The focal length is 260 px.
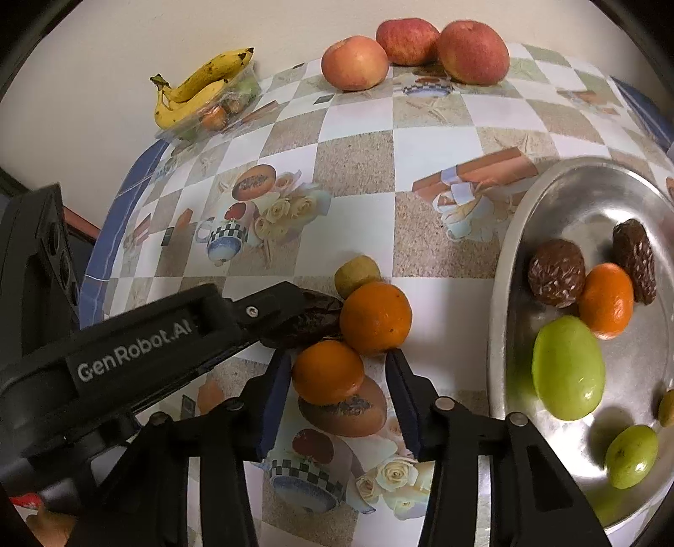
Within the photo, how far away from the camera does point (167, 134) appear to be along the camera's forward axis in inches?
11.84

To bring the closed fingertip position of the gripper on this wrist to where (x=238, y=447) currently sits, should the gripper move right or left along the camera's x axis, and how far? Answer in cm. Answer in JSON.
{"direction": "left", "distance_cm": 2.9}

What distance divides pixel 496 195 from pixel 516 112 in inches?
4.08

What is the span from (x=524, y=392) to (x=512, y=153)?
0.157m

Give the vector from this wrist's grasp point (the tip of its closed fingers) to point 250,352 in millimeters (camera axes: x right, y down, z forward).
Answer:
(-60, 7, 39)

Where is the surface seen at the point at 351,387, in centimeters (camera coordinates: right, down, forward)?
(0.8, 4.7, 11.7)

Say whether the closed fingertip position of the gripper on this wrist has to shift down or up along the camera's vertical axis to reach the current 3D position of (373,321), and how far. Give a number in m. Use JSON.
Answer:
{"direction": "up", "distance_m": 0.022}

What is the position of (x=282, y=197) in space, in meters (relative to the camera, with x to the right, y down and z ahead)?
(-0.044, -0.076, 0.202)

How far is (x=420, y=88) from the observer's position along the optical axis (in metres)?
0.189

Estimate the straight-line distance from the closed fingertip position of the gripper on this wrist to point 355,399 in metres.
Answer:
0.027

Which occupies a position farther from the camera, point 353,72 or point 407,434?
point 353,72

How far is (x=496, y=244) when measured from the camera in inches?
5.14

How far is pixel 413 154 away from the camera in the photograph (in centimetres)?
16.4

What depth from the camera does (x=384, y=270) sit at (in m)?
0.153

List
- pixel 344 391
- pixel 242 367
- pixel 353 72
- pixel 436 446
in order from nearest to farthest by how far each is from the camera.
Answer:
pixel 436 446 → pixel 344 391 → pixel 242 367 → pixel 353 72

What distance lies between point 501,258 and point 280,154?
0.210 meters

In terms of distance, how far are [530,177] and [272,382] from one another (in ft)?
0.642

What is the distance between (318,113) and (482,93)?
16.7cm

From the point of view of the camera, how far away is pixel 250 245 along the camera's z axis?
199 mm

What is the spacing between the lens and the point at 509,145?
0.135 m

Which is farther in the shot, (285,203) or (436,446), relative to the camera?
(285,203)

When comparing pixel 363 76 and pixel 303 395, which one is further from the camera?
pixel 363 76

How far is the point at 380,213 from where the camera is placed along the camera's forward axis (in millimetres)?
164

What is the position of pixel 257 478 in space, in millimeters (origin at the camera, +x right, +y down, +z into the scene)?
(-54, 129, 136)

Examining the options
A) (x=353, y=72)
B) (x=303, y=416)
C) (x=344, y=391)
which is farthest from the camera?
(x=353, y=72)

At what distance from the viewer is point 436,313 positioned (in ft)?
0.440

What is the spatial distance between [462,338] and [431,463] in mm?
70
